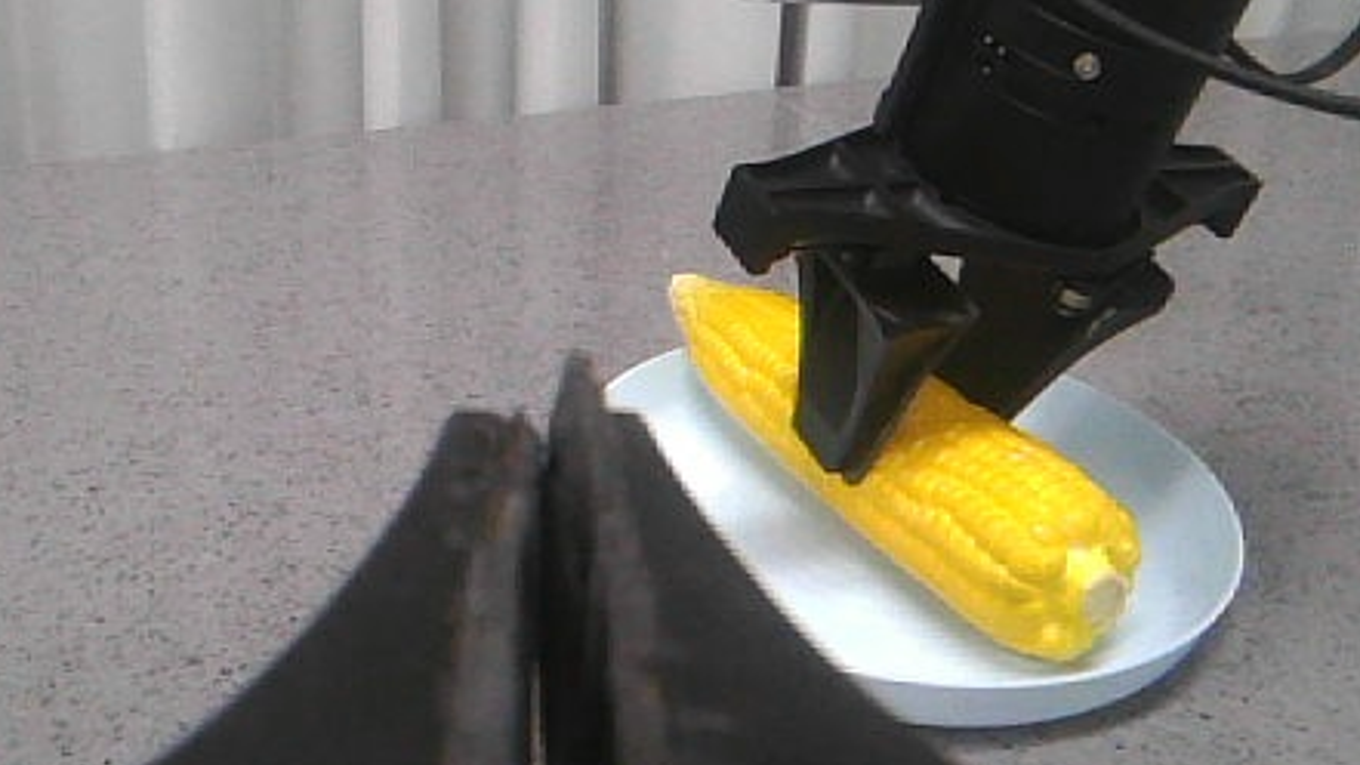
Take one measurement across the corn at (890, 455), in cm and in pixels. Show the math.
Physical size ≈ 4.6 cm
Opposite edges: (843, 513), (947, 387)
Size in pixels = √((947 - 843)² + (513 - 387)²) = 163 px
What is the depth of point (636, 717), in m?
0.072
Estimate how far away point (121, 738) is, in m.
0.355
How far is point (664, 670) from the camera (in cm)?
7.5
